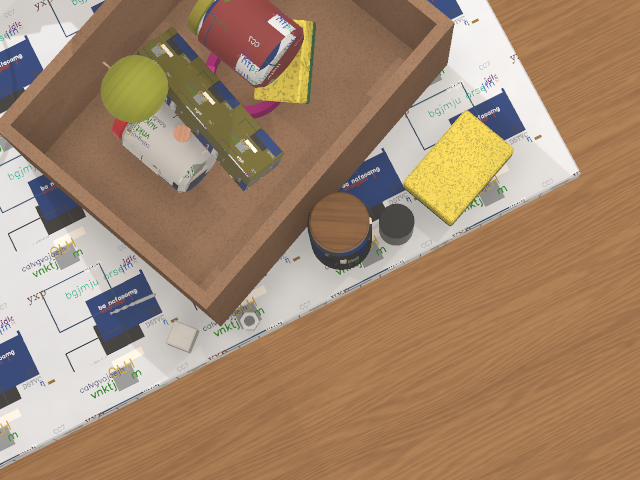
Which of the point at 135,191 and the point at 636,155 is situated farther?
the point at 636,155

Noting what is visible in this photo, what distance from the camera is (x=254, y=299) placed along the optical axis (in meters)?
1.889

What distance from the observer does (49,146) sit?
191.6 cm

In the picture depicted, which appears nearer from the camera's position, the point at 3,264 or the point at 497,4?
the point at 3,264

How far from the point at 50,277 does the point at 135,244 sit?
0.209 metres

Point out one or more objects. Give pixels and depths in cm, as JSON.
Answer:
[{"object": "block", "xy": [182, 336], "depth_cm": 185.8}]

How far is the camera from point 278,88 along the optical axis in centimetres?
185.9

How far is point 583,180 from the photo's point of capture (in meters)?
2.668

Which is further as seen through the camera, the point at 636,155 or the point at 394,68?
the point at 636,155

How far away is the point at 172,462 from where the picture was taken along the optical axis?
2618mm

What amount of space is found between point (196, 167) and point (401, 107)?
239 mm

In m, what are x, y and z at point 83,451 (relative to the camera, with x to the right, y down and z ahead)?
(-0.373, 0.334, 2.625)

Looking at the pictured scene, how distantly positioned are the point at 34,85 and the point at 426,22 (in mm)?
423

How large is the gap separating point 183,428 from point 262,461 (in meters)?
0.135

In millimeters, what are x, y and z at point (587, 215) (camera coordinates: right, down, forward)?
(428, -39, 2659)

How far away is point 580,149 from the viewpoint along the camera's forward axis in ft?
8.780

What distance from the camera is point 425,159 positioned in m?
1.880

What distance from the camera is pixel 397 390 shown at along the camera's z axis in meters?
2.625
